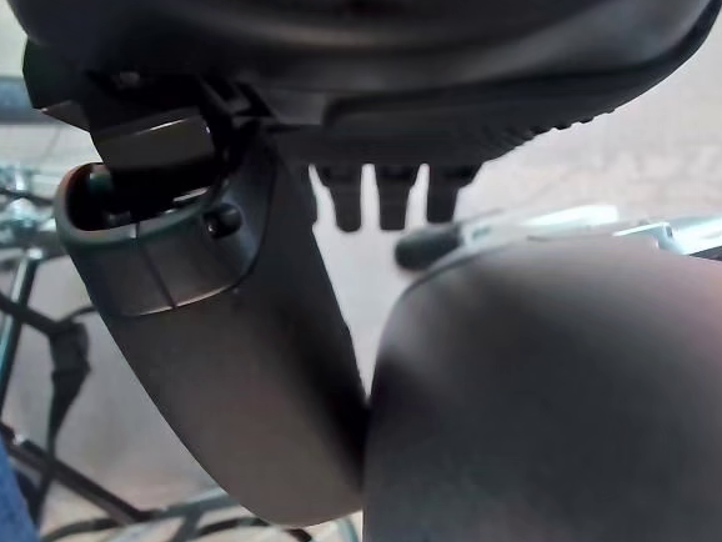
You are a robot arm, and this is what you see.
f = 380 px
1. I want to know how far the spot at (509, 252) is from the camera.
Looks like 0.102 meters.
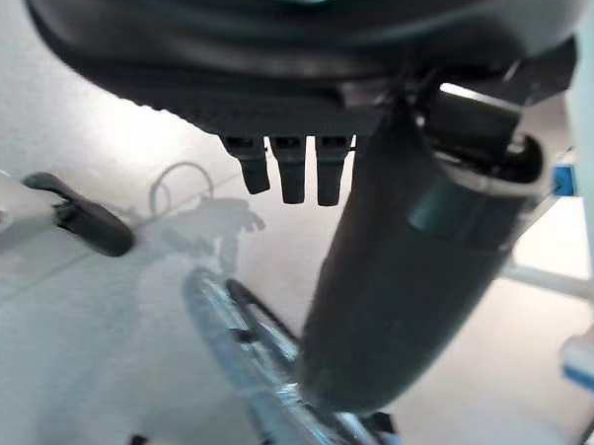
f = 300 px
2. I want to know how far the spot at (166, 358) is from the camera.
Looks like 0.578 meters.
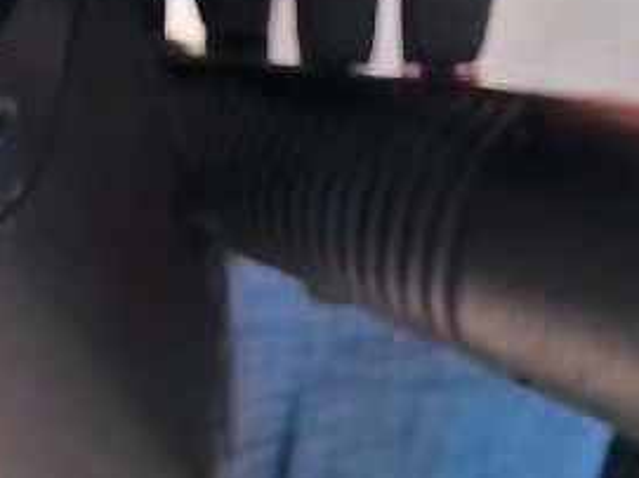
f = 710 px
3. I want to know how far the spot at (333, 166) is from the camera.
Looks like 0.088 meters.
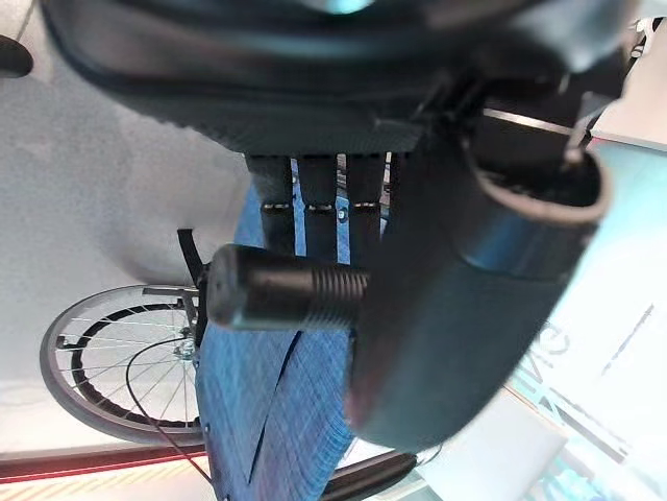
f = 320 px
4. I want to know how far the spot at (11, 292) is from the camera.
Looks like 0.635 meters.
